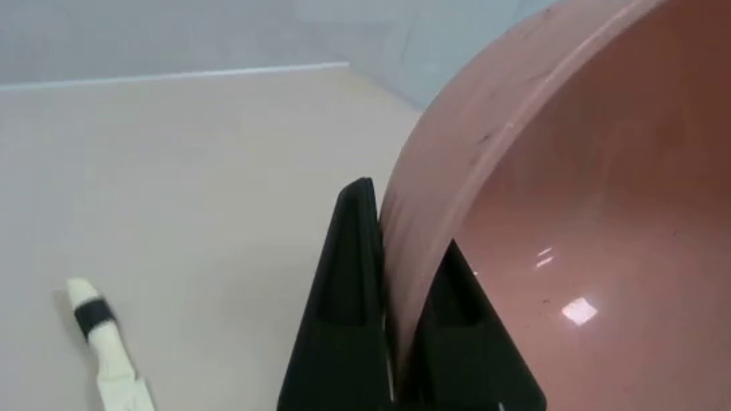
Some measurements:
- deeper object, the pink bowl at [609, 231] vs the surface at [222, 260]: surface at [222, 260]
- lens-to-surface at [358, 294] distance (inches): 3.4
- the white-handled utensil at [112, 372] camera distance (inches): 11.4
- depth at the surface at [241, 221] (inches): 18.4
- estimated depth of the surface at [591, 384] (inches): 6.2
